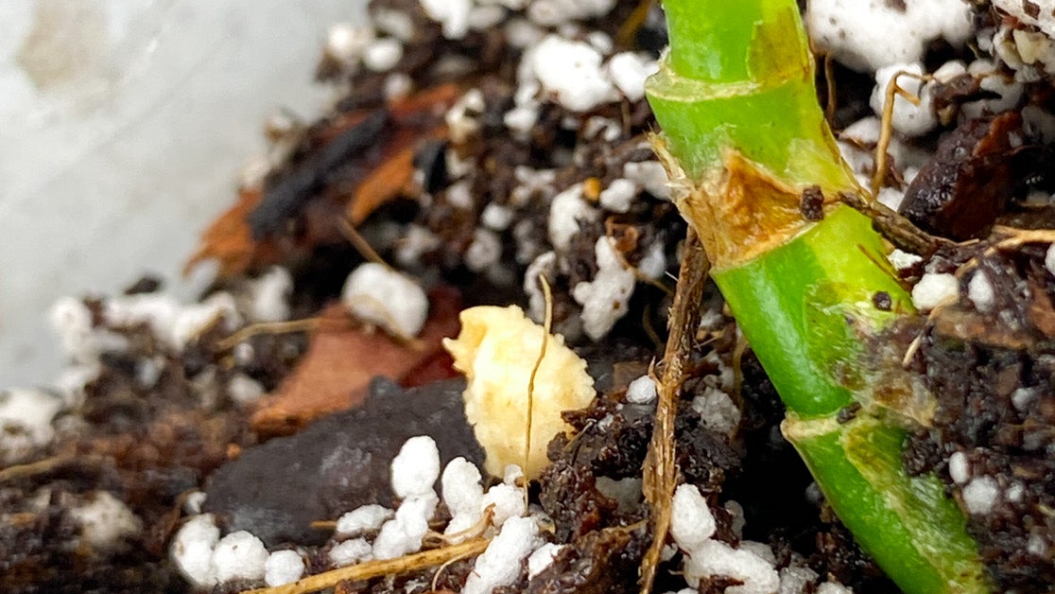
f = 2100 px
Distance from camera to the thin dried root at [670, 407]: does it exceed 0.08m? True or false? true
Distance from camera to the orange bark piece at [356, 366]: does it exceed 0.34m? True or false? false
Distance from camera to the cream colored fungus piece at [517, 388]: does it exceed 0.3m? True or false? false
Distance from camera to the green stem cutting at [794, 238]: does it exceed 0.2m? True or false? false
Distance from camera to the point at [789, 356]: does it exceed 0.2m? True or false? false
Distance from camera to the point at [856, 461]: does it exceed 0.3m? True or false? false
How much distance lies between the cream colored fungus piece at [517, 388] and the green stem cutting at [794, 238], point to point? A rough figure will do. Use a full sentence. Measured in 3D, the distance from the cream colored fungus piece at [517, 388] to the green stem cutting at [794, 238] is 0.03m.
